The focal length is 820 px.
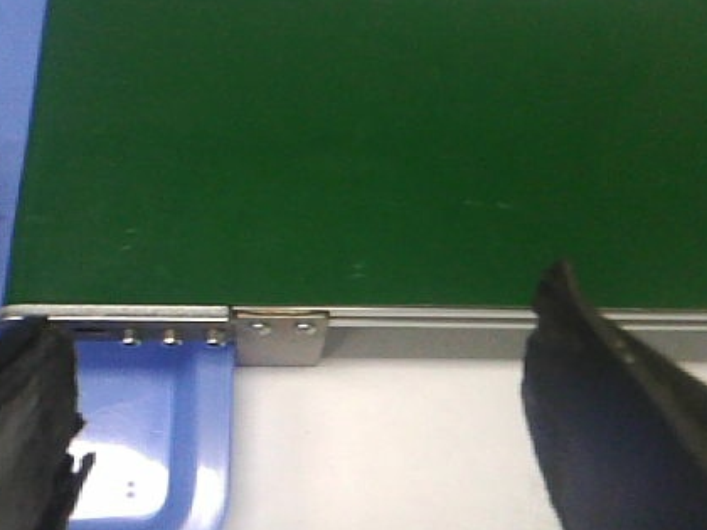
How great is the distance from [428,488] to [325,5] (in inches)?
7.69

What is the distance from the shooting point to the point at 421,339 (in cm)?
33.4

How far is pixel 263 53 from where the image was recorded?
12.55 inches

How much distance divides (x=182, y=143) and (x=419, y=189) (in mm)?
90

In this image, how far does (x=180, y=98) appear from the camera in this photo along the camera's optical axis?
309 mm

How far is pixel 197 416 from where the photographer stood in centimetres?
31.1

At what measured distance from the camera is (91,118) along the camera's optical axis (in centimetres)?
30.2

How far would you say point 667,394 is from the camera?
88 millimetres

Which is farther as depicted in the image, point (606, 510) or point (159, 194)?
point (159, 194)

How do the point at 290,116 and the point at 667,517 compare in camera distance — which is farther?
the point at 290,116

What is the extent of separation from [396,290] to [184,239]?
0.076 meters

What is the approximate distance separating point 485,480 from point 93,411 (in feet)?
0.509

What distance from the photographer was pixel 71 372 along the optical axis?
0.113 meters

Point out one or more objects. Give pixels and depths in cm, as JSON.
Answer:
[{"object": "green belt", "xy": [433, 135], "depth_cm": 31.4}]

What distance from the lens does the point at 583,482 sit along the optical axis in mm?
104

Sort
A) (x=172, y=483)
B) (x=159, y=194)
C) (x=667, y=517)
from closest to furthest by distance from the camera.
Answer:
(x=667, y=517) → (x=159, y=194) → (x=172, y=483)

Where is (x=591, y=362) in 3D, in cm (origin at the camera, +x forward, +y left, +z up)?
(10.1, -2.8, -1.1)

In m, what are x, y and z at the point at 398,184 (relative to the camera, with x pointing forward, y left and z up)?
(0.305, -0.017, 0.030)
